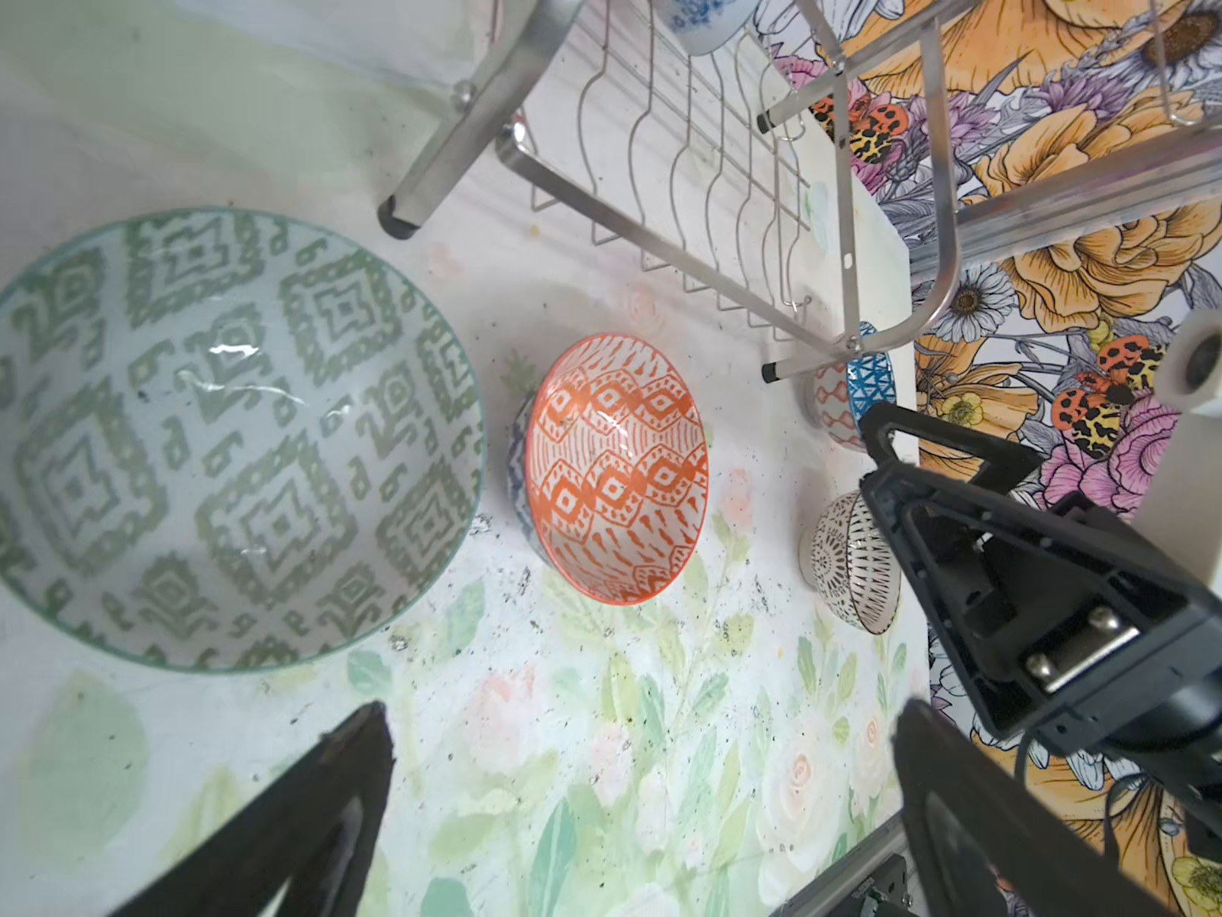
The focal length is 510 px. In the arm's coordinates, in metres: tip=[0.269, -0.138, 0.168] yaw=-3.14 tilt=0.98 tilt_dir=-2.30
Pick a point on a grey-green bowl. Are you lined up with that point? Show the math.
Grey-green bowl: pixel (212, 440)
Where the gripper would land if lowered straight down: (355, 642)
Error right in the picture ≈ -0.054 m
Error up in the picture ≈ 0.066 m
Picture right, in the arm's axes = (cos(yaw), sin(yaw)) = (cos(-3.14), sin(-3.14)) = (-1.000, -0.002)
Picture up, in the arm's axes = (-sin(yaw), cos(yaw)) = (0.002, -1.000)
Move = error right * picture right + error up * picture up = -0.054 * (-1.000, -0.002) + 0.066 * (0.002, -1.000) = (0.054, -0.066) m
Goal = tip + move = (0.269, -0.138) + (0.054, -0.066) = (0.323, -0.204) m
Distance to move = sqrt(0.054^2 + (-0.066)^2) = 0.085 m
Lined up (within 0.02 m)? 0.085 >= 0.02, so no
